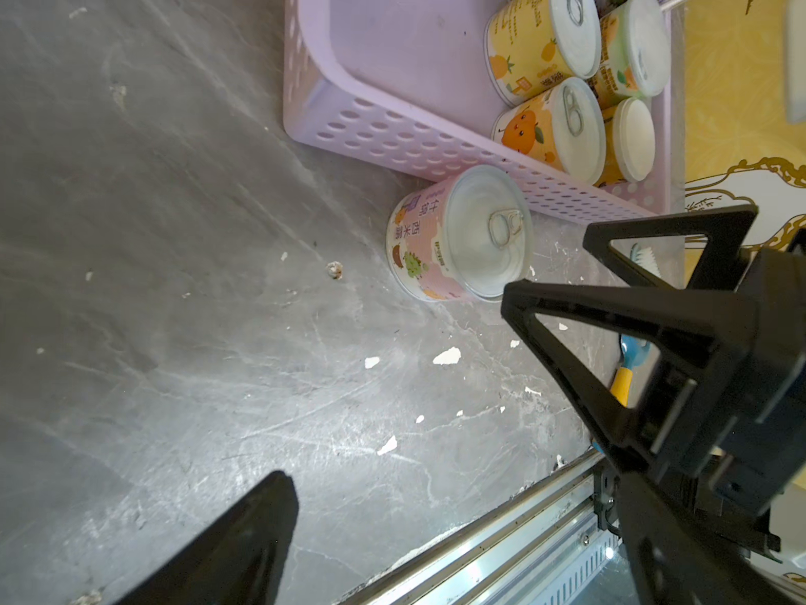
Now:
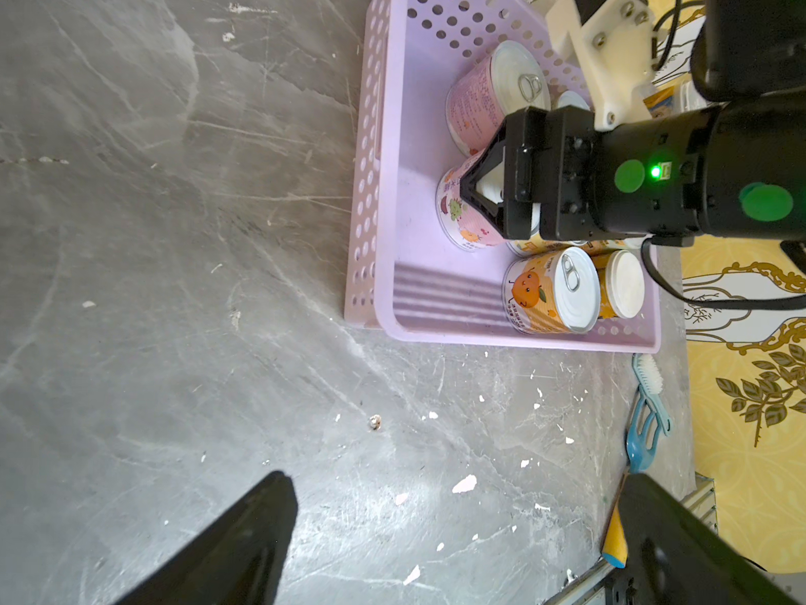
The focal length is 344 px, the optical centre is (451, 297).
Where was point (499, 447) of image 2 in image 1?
[487, 322]
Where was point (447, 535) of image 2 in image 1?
[427, 408]
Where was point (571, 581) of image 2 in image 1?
[561, 466]
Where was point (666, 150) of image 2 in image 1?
moved
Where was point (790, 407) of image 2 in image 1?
hidden
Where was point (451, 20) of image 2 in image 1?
out of view
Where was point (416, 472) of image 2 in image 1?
[389, 335]
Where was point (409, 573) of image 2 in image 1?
[384, 443]
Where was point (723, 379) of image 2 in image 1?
hidden
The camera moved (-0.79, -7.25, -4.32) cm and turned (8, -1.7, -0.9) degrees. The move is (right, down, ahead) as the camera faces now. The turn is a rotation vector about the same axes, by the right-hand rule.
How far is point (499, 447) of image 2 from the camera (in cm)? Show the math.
In image 1: (487, 322)
Lens distortion: small, but non-square pixels can throw off triangulation
Estimated depth: about 32.6 cm
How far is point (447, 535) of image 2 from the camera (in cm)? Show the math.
In image 1: (427, 408)
Lens distortion: small, but non-square pixels can throw off triangulation
Estimated depth: about 28.0 cm
